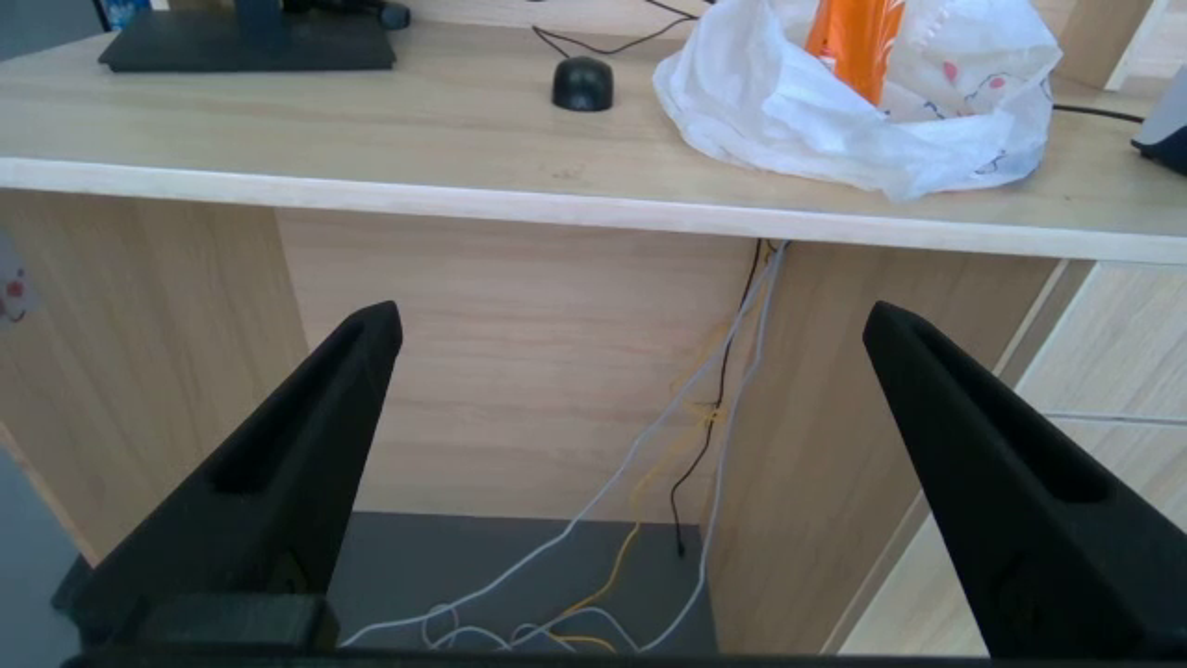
Mirror the photo across its vertical centre line. From the juice bottle at pixel [854, 38], which way is the mouse now, right or left? Right.
Would rotating the camera to the left push the shopping bag at pixel [872, 112] further from the centre of view? Yes.
If the wrist camera were rolled a full turn about its viewing axis before the shot, which side of the juice bottle at pixel [854, 38] would the mouse appear on, left or right? Left.
